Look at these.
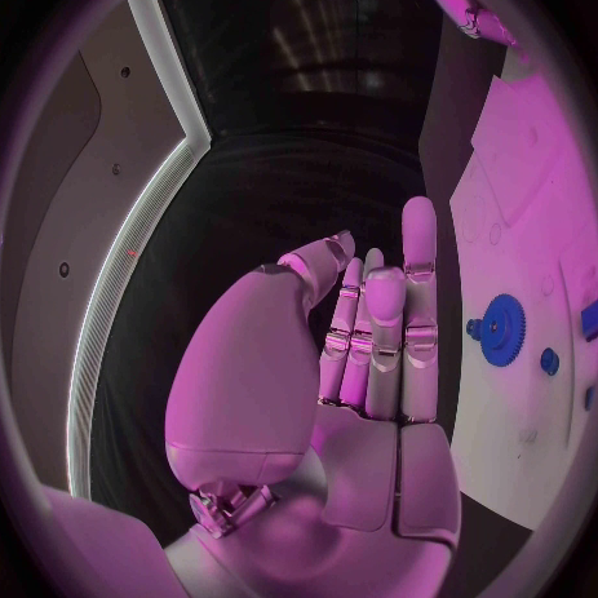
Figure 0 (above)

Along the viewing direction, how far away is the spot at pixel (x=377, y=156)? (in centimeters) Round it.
About 72 cm
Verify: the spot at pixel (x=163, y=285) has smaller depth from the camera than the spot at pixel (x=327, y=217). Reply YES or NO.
NO
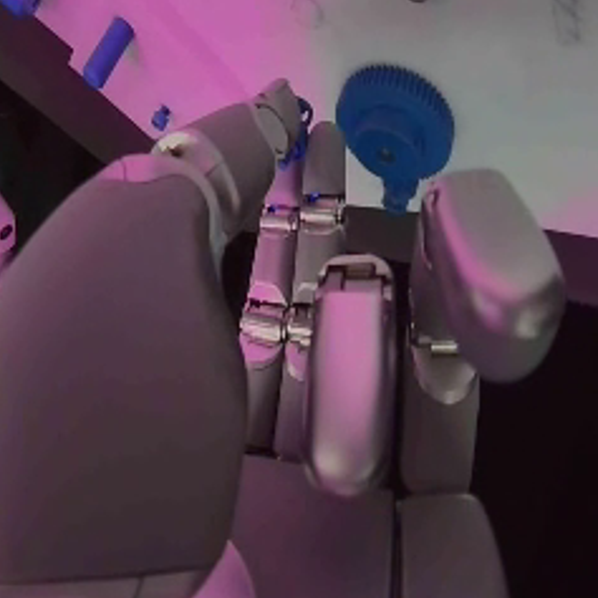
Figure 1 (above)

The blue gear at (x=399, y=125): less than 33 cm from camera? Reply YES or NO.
YES
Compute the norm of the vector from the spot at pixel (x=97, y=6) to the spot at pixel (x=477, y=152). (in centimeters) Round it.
About 24 cm
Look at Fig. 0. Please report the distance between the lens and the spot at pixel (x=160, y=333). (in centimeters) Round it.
About 66 cm
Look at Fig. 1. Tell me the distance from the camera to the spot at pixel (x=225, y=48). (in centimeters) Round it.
About 17 cm
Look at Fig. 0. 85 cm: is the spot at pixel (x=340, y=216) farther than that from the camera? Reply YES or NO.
NO
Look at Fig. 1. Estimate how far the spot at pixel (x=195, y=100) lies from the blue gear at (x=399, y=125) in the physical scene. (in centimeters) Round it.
About 15 cm
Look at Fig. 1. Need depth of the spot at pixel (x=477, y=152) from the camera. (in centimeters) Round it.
About 16 cm
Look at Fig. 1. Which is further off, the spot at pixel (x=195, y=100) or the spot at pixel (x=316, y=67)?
The spot at pixel (x=195, y=100)
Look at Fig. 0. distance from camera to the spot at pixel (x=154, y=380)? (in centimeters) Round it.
About 60 cm
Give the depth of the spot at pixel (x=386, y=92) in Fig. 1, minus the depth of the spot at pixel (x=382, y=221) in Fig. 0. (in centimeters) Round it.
-45 cm
